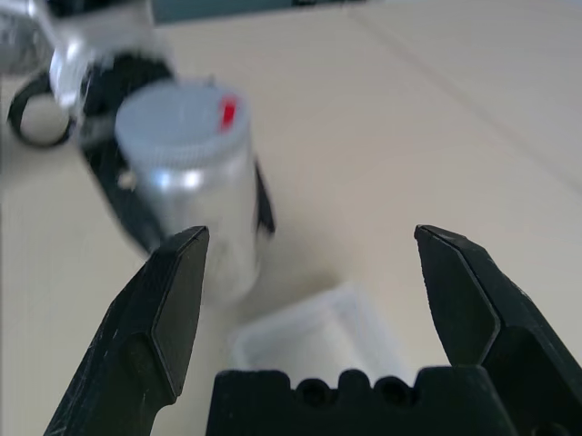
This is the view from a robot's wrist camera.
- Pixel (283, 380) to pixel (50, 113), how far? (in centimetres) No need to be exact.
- About 52 cm apart.
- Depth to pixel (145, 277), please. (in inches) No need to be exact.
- It's about 4 in away.
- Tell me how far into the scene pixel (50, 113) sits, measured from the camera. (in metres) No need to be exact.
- Close to 0.46 m.
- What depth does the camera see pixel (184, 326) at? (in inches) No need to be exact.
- That's 4 in.
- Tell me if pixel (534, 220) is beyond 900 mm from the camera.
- No
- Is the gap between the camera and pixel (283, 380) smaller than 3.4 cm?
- No
